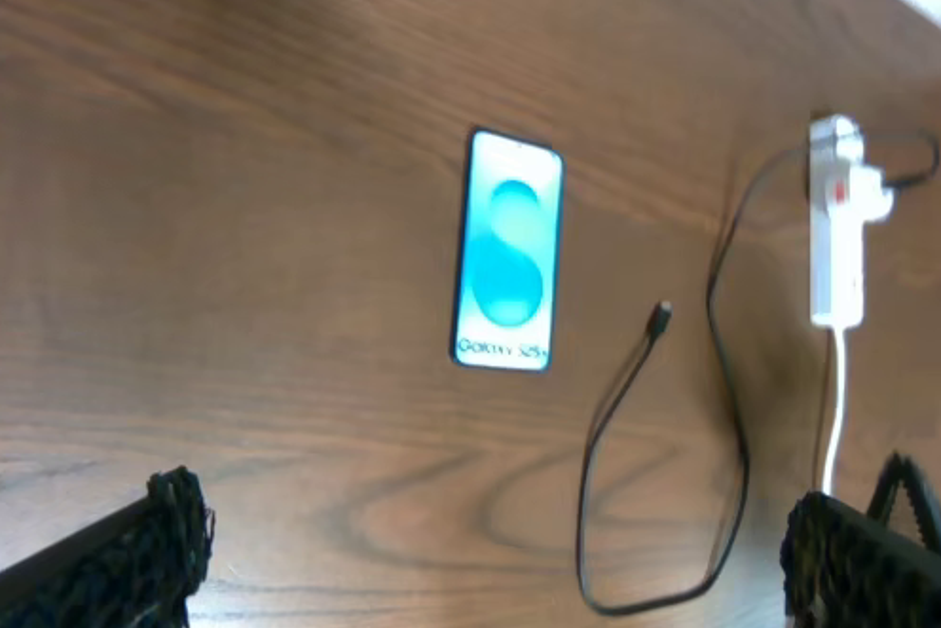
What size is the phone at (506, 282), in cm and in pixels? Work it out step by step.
True size ~ 15.8 cm
Endpoints: (499, 366), (519, 139)
Apparent size = sqrt((519 - 499)**2 + (366 - 139)**2) = 228 px
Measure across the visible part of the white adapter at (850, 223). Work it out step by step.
True size ~ 20.9 cm
Endpoints: (850, 120), (850, 327)
Apparent size = 327 - 120 = 207 px
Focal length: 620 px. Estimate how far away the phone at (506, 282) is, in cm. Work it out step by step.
Distance from the camera = focal length * true size / apparent size = 620 * 15.8 / 228 = 43.0 cm
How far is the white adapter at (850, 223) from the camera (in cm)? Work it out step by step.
Distance from the camera = focal length * true size / apparent size = 620 * 20.9 / 207 = 62.6 cm
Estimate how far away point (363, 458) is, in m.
0.368
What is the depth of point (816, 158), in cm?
60.3
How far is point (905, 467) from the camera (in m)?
0.369
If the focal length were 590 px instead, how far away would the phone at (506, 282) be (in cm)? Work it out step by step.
Distance from the camera = focal length * true size / apparent size = 590 * 15.8 / 228 = 40.9 cm
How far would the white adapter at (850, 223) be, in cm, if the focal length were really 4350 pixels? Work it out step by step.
Distance from the camera = focal length * true size / apparent size = 4350 * 20.9 / 207 = 439.2 cm
